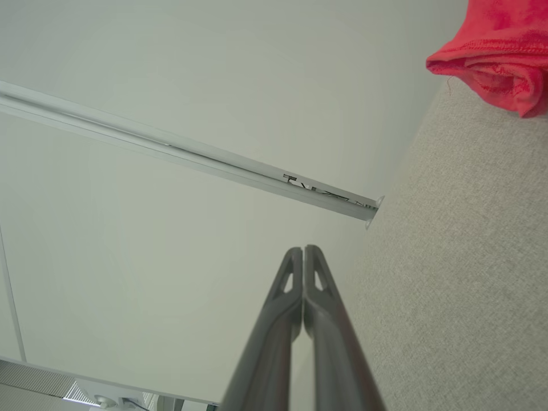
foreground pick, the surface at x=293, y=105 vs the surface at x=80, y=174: the surface at x=293, y=105
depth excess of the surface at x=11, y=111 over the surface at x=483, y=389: 0.59 metres
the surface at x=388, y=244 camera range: 0.34 metres
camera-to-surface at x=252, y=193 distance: 0.78 metres
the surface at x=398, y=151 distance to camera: 0.71 metres
